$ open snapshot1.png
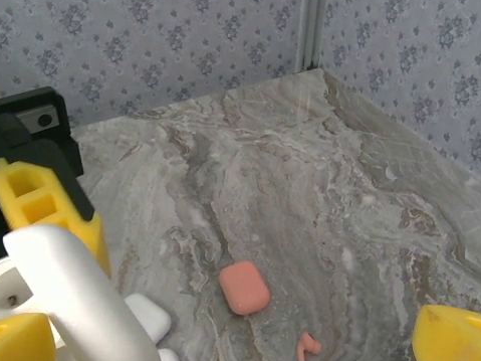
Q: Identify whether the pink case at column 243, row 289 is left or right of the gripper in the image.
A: Right
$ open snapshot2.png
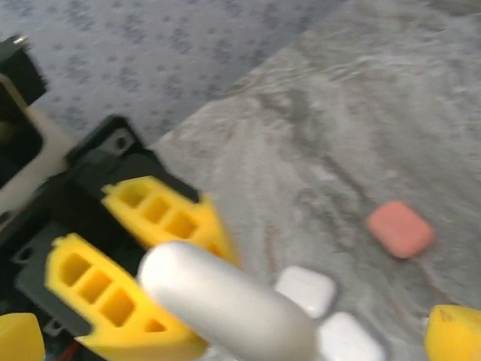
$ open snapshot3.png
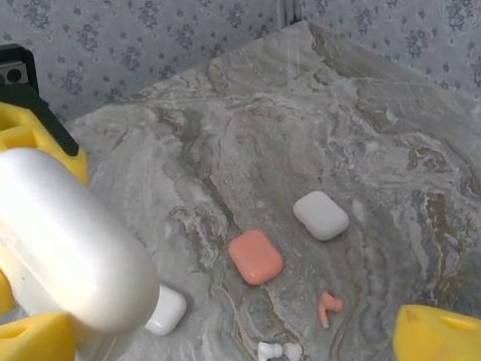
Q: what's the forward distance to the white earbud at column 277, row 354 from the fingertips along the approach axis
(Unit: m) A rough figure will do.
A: 0.18 m
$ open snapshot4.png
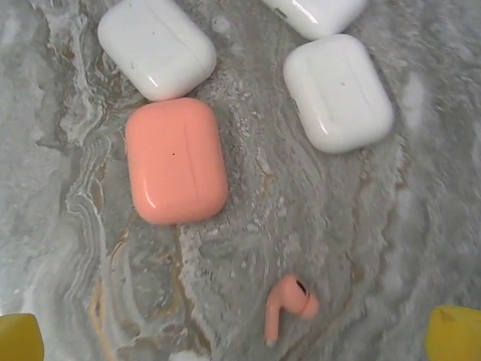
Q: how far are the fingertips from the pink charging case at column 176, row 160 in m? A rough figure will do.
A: 0.10 m
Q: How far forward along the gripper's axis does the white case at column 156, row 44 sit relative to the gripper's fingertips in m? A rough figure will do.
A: 0.13 m
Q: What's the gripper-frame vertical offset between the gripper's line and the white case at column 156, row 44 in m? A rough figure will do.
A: 0.05 m up
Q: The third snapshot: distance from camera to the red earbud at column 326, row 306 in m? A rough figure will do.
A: 0.37 m
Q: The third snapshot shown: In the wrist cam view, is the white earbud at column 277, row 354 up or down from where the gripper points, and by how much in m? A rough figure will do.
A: 0.22 m down
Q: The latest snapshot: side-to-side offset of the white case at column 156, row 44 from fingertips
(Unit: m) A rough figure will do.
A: 0.04 m to the left
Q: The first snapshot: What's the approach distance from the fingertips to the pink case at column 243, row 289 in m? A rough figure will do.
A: 0.26 m
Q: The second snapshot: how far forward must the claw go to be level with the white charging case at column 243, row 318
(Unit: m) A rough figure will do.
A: 0.01 m
